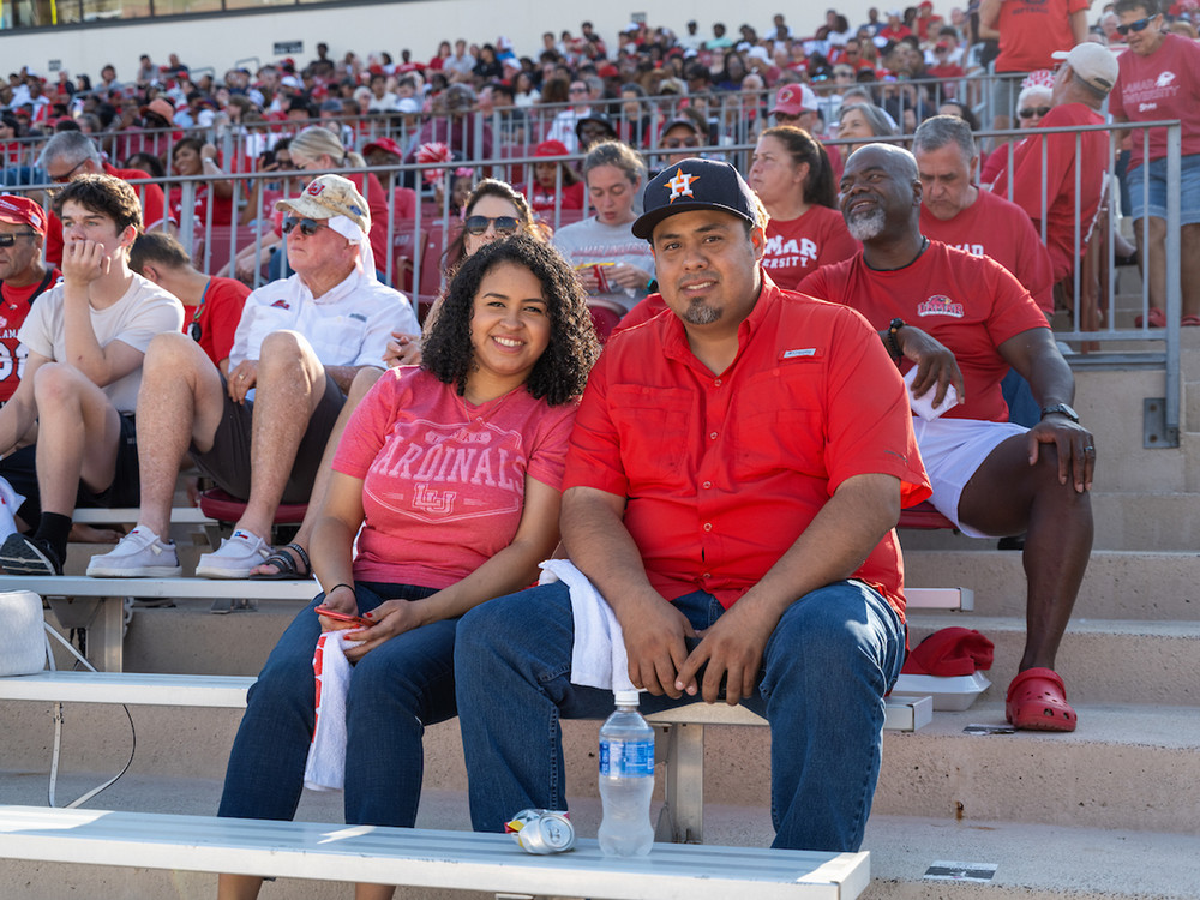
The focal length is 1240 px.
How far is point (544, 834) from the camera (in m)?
2.023
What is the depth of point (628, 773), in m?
2.125
